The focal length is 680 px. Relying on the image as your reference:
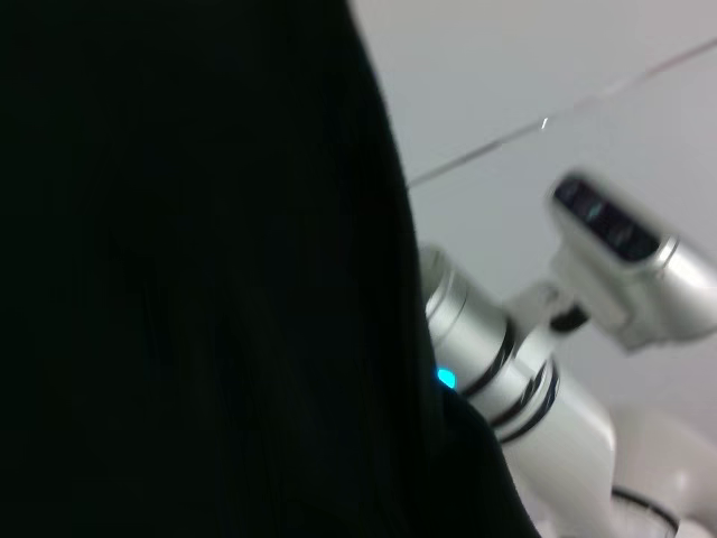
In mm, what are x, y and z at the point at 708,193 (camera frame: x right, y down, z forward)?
(321, -72, 619)

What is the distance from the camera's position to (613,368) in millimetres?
651

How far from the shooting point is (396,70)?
657 mm

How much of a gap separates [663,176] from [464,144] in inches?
7.11

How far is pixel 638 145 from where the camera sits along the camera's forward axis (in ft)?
2.043

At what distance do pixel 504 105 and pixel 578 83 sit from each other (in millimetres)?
67

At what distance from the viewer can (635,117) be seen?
2.033 feet

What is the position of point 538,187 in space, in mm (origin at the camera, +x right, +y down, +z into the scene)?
(176, -80, 643)

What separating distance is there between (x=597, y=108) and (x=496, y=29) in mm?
117

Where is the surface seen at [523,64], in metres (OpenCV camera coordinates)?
(0.159, -0.192, 0.631)

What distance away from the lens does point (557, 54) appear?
0.624 metres

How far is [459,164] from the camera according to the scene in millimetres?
655

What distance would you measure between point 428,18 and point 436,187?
0.157 meters

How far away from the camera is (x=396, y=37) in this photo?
0.653 meters

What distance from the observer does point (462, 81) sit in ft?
2.116

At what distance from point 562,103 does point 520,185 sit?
0.082 meters

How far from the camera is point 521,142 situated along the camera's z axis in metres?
0.641

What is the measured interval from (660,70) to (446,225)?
9.12 inches
